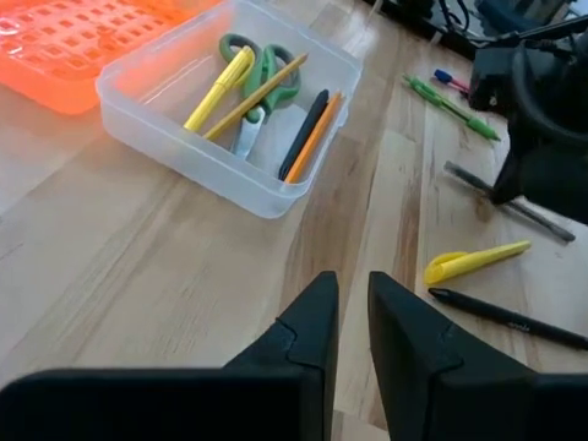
The vertical component of the green-handled scissors's offset from the gripper axis, in the wrist image, is 8 cm up.
The approach depth from the fingertips to the orange tray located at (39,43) is about 19 cm.
The gap between the jaw tips and the black pen located at (467,304) is about 19 cm.
